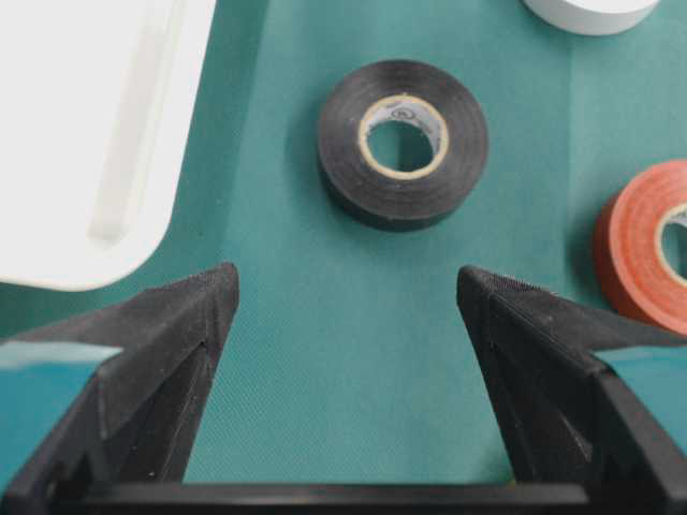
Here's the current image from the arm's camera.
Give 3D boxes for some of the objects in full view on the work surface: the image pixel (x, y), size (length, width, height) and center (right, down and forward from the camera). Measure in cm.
1. black tape roll: [426, 97], [7.0, 6.7, 1.8], [2.4, -4.5, 28.4] cm

